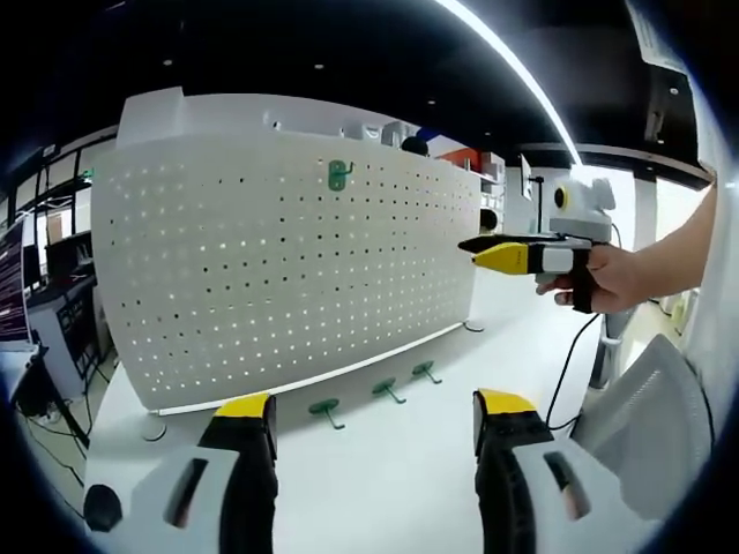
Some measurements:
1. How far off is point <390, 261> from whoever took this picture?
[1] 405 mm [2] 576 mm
[1]
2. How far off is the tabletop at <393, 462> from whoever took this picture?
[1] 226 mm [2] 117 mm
[1]
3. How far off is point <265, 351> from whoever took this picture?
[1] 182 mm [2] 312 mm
[2]
